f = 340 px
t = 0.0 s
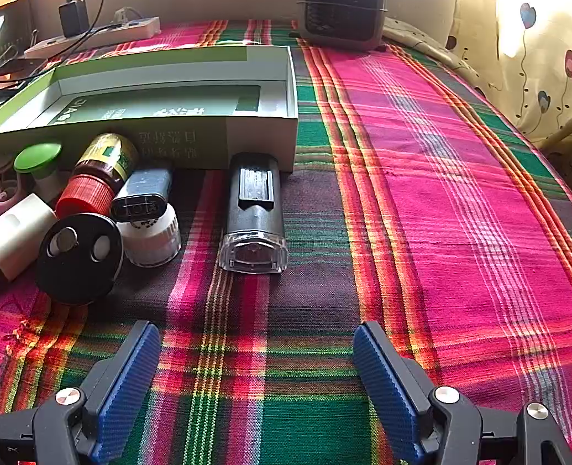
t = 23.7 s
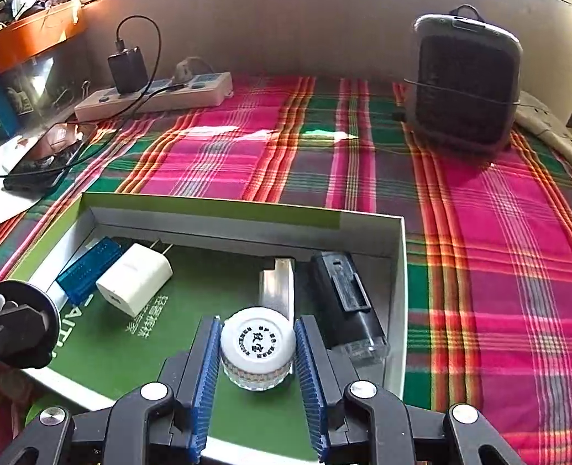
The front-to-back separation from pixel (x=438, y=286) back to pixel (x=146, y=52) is 0.340 m.
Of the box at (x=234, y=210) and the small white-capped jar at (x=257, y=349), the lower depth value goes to the small white-capped jar.
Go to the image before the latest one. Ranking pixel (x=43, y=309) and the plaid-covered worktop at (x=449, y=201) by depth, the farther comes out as the plaid-covered worktop at (x=449, y=201).
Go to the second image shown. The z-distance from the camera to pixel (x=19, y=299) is 0.127 m.
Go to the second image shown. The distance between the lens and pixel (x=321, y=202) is 0.264 m.
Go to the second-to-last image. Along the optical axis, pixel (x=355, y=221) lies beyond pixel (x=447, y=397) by 0.100 m.
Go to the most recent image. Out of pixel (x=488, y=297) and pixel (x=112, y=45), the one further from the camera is pixel (x=112, y=45).
